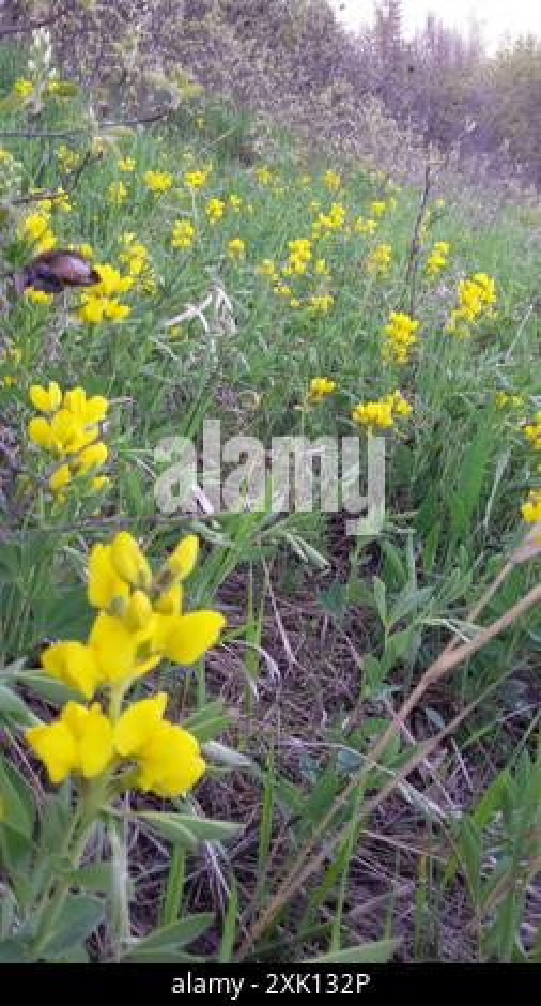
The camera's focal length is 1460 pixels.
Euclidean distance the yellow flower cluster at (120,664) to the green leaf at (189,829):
2.9 inches
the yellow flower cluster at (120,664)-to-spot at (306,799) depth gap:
9.3 inches
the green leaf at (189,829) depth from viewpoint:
18.5 inches
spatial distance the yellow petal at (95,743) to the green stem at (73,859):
1.7 inches
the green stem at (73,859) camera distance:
17.5 inches
